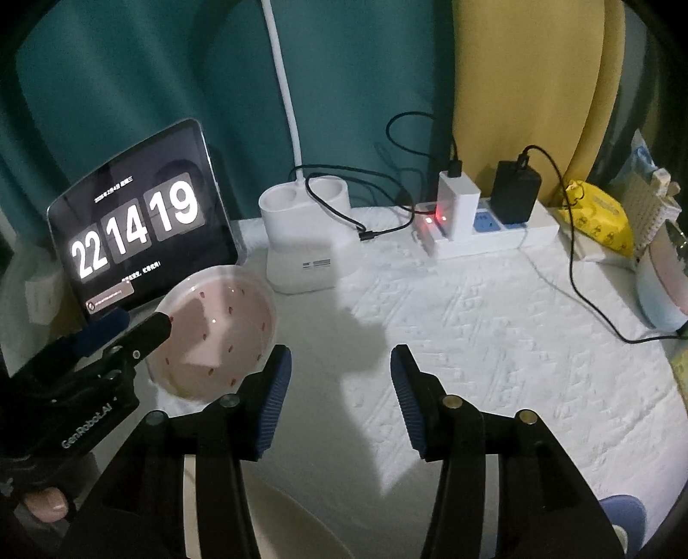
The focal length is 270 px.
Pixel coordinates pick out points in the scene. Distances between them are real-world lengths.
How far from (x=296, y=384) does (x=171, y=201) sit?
0.728ft

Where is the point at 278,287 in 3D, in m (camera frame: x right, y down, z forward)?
(-0.062, 0.006, 0.261)

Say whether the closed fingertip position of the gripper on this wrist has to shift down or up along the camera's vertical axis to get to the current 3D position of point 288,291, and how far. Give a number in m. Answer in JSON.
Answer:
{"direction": "up", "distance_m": 0.026}

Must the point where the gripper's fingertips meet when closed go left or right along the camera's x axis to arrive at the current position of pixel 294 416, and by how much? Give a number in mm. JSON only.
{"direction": "left", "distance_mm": 37}

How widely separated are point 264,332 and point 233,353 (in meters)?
0.036

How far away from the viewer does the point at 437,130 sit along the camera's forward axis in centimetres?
25.9

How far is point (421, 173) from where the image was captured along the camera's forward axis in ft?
0.958

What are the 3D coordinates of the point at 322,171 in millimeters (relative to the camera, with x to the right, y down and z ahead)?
(-19, -118, 268)

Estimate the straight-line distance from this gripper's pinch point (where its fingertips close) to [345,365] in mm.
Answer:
86

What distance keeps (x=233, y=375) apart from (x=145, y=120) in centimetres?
30.4

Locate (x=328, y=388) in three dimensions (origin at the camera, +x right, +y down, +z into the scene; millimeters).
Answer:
(-10, 85, 197)

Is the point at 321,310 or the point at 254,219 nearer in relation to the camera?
the point at 321,310

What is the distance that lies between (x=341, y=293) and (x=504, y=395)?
176 mm

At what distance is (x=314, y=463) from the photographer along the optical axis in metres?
0.160

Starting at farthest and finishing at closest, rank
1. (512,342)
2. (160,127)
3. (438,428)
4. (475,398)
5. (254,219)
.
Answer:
(254,219), (160,127), (512,342), (475,398), (438,428)

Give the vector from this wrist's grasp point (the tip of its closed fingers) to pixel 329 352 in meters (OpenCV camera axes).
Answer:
(-0.010, 0.024, 0.089)

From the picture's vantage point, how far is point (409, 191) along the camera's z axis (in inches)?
12.17

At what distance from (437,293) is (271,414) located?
0.202 m

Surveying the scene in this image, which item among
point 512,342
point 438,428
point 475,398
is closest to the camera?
point 438,428

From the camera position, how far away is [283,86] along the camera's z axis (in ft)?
0.564

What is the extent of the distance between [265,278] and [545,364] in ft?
0.960

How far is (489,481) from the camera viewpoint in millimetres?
129

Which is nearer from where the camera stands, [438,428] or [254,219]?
[438,428]

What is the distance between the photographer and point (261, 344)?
0.218 m

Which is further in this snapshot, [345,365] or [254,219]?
[254,219]

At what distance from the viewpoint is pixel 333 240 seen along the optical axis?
0.272m

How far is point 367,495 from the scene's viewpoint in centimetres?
14.0
